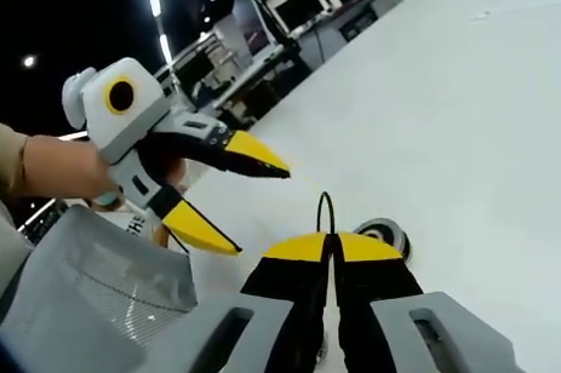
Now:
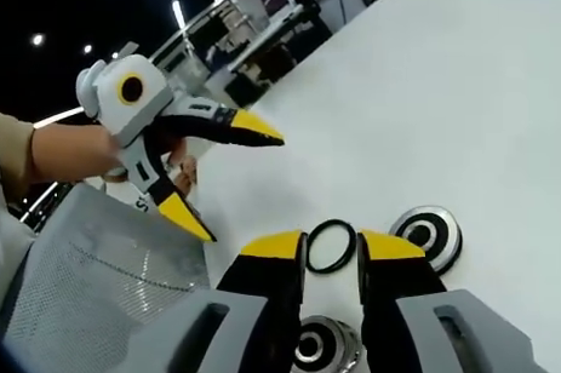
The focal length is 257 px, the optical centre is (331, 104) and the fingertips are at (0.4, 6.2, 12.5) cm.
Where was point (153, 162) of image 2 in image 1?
[151, 174]
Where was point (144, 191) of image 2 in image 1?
[144, 207]
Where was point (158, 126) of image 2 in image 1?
[150, 142]
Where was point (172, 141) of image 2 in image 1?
[166, 160]
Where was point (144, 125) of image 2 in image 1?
[137, 139]
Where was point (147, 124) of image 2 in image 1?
[139, 138]
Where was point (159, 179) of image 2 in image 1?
[161, 190]
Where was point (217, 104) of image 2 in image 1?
[214, 123]
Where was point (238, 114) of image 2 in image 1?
[235, 135]
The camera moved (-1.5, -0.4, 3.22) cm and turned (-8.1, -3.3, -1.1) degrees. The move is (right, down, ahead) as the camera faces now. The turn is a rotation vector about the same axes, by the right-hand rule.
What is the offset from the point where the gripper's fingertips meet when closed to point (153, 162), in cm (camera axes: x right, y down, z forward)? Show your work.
Match in image 1: (151, 174)
Lens distortion: too large to triangulate
Depth: about 17.7 cm
Right of the camera: about -15.2 cm
Down from the camera: about 5.0 cm
From the fingertips = (right, down, depth) - fingertips = (-15.2, 5.0, 17.7) - (0.4, 6.2, 12.5) = (-15.6, -1.2, 5.2) cm
Between the fingers? no
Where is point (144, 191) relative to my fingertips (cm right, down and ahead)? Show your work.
Match in image 1: (144, 207)
Lens distortion: too large to triangulate
Depth: about 15.3 cm
Right of the camera: about -14.6 cm
Down from the camera: about 6.8 cm
From the fingertips = (right, down, depth) - fingertips = (-14.6, 6.8, 15.3) - (0.4, 6.2, 12.5) = (-15.0, 0.6, 2.8) cm
Between the fingers? no
